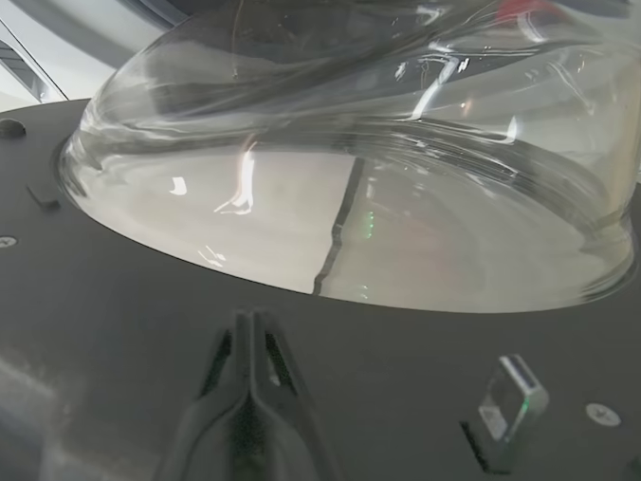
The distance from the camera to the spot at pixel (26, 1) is 24.9 cm.
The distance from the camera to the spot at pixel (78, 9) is 26.1 cm.
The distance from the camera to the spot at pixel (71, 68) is 31.9 cm.
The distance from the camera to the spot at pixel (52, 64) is 31.4 cm.
